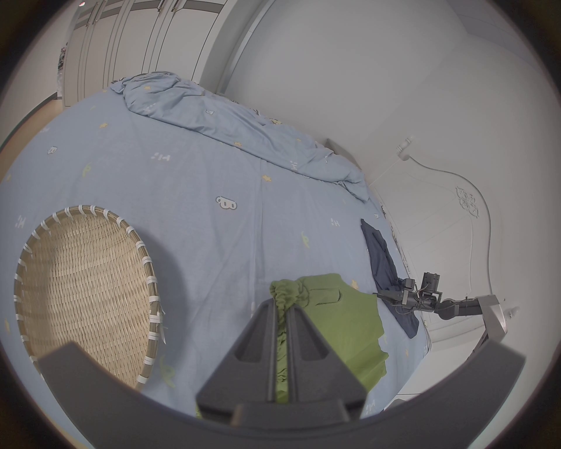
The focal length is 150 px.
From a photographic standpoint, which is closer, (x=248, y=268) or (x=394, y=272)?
(x=248, y=268)

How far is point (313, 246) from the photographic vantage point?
0.428m

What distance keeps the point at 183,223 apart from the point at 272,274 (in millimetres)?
210

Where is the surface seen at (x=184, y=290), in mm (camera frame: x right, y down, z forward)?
(-158, 109, 210)

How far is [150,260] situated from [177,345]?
137 millimetres

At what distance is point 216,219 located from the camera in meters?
0.313

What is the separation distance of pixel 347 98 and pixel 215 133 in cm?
140.4

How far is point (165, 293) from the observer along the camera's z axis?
19.1 cm

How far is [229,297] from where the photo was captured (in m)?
0.244

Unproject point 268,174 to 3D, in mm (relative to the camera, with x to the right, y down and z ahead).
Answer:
(-43, -175, 509)

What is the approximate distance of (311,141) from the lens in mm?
783

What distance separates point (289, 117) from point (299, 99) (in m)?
0.203

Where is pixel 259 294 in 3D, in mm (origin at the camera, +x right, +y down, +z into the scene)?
(-41, 136, 275)

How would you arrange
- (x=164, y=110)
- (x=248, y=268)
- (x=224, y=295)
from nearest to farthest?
(x=224, y=295), (x=248, y=268), (x=164, y=110)

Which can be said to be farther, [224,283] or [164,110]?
[164,110]

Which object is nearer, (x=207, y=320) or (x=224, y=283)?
(x=207, y=320)

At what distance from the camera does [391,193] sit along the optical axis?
1024mm

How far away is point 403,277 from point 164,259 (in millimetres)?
1030

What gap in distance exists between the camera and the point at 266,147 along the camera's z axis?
0.560m

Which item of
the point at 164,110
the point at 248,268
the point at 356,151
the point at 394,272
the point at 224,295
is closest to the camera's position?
the point at 224,295

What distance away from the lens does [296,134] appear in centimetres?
73.0

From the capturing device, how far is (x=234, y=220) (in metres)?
0.337

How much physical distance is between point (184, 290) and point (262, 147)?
1.774 feet
